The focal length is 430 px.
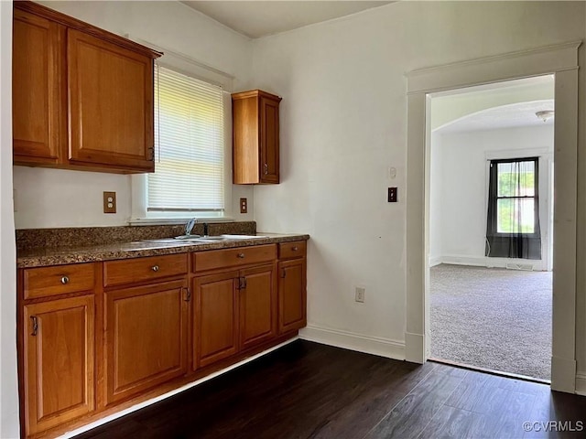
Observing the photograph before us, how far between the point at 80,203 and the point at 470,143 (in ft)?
24.8

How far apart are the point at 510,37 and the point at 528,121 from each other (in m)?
5.19

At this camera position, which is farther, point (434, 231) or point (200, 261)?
point (434, 231)

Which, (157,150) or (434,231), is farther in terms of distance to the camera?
(434,231)

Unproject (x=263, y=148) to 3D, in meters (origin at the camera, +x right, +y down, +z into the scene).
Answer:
(-0.25, -0.60, 3.66)

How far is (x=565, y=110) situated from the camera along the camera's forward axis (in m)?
2.62

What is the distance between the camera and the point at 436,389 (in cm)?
268

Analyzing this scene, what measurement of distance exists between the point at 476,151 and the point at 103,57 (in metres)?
7.48

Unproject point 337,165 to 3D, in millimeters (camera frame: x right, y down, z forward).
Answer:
(364, -447, 3535)

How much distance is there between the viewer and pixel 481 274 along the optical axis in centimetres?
712

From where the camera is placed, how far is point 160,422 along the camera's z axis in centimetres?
225

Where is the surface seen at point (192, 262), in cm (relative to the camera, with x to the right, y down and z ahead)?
(-61, 26, 264)

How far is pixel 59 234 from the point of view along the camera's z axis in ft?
8.16

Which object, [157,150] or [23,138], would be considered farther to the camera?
[157,150]

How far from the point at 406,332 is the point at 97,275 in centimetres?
219

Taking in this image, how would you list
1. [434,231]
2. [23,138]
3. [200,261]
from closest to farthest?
[23,138] → [200,261] → [434,231]

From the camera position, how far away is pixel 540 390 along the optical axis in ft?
8.70

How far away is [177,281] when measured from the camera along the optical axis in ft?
8.38

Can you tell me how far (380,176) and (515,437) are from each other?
6.23ft

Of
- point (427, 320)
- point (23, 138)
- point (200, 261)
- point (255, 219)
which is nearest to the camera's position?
point (23, 138)

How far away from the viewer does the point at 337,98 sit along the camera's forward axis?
3.53 meters

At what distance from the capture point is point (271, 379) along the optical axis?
9.29 ft

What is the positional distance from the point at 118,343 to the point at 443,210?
752 cm
